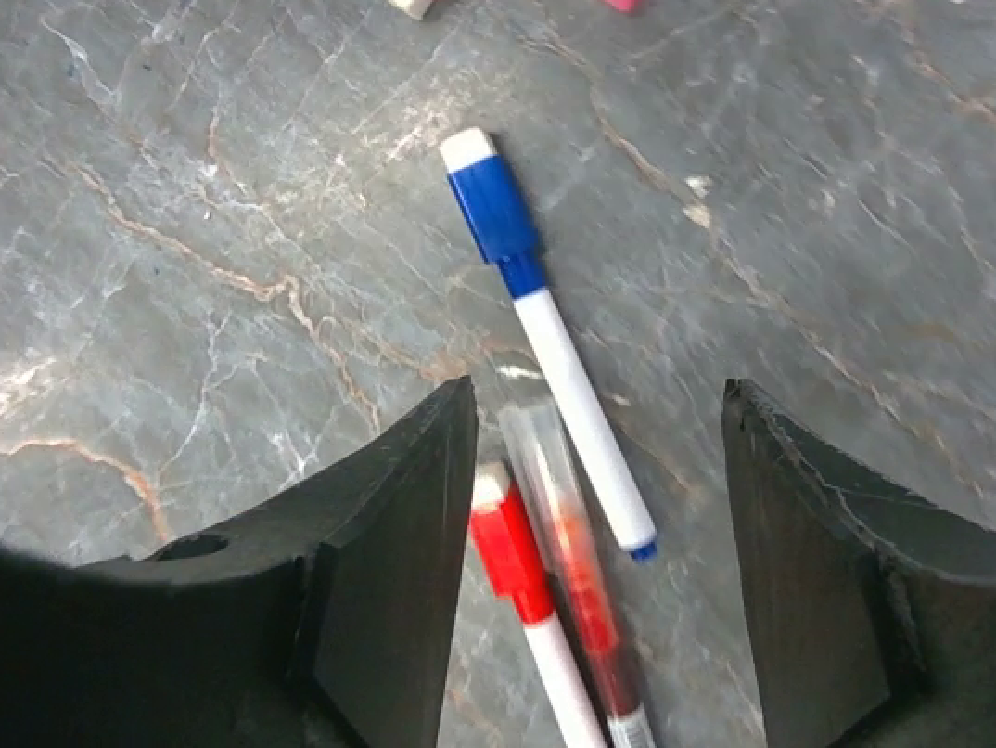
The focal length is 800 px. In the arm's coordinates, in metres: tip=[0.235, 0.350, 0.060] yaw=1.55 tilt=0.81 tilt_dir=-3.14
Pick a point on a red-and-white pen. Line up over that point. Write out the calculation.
Red-and-white pen: at (499, 524)
Going straight down, the gripper lands at: (606, 357)
Gap right in the picture ≈ -0.026 m
Gap up in the picture ≈ -0.040 m
Picture right, in the arm's axes = (cos(yaw), sin(yaw)) = (cos(1.55), sin(1.55)) = (0.021, 1.000)
Picture up, in the arm's axes = (-sin(yaw), cos(yaw)) = (-1.000, 0.021)
Move = gap right * picture right + gap up * picture up = -0.026 * (0.021, 1.000) + (-0.040) * (-1.000, 0.021) = (0.039, -0.027) m
New position = tip + move = (0.235, 0.350) + (0.039, -0.027) = (0.274, 0.323) m
Length of the move = sqrt(0.039^2 + (-0.027)^2) = 0.047 m
Lined up to begin with (within 0.02 m)? 0.047 >= 0.02, so no
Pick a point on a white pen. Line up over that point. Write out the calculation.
White pen: at (483, 186)
Going straight down, the gripper lands at: (606, 357)
Gap right in the picture ≈ -0.029 m
Gap up in the picture ≈ 0.041 m
Picture right, in the arm's axes = (cos(yaw), sin(yaw)) = (cos(1.55), sin(1.55)) = (0.021, 1.000)
Picture up, in the arm's axes = (-sin(yaw), cos(yaw)) = (-1.000, 0.021)
Move = gap right * picture right + gap up * picture up = -0.029 * (0.021, 1.000) + 0.041 * (-1.000, 0.021) = (-0.042, -0.028) m
New position = tip + move = (0.235, 0.350) + (-0.042, -0.028) = (0.193, 0.322) m
Length of the move = sqrt((-0.042)^2 + (-0.028)^2) = 0.050 m
Lined up to begin with (within 0.02 m)? 0.050 >= 0.02, so no
